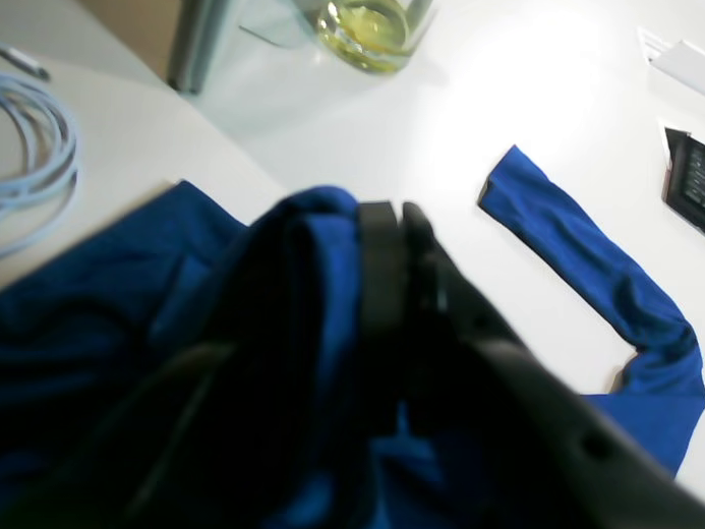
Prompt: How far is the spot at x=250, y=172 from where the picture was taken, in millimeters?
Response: 408 mm.

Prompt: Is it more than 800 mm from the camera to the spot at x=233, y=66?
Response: No

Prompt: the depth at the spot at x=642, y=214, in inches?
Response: 23.0 in.

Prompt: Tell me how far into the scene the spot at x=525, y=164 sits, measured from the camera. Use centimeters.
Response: It's about 53.8 cm away.

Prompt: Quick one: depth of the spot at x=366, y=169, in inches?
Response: It's about 17.9 in away.

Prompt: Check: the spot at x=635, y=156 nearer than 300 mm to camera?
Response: No

